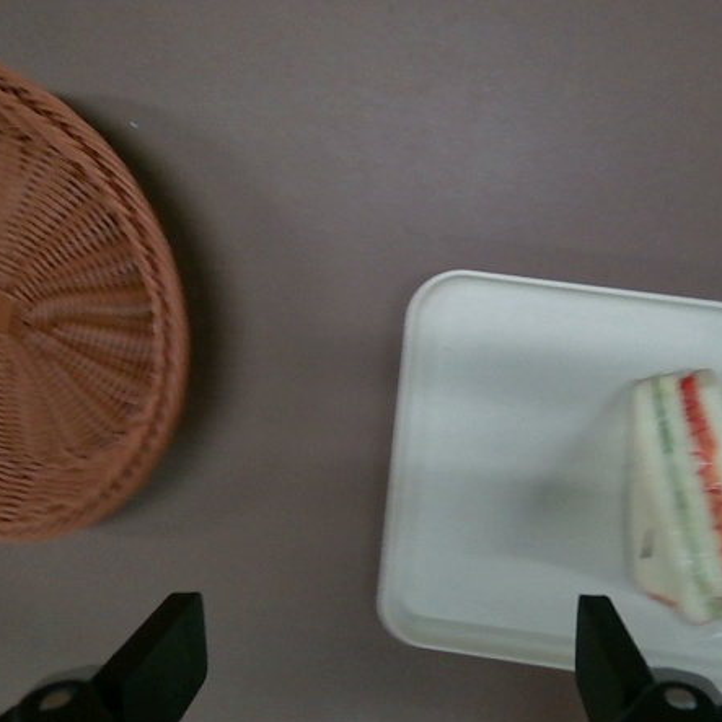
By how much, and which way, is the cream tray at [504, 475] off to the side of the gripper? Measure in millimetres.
Right: 54 mm.
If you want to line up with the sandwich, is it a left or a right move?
Right.
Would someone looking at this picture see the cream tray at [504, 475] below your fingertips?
No.
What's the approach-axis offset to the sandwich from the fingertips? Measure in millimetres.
180 mm.
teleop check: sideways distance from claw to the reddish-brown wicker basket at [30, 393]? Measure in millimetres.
Left: 264 mm.
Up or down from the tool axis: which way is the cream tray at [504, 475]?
Down.
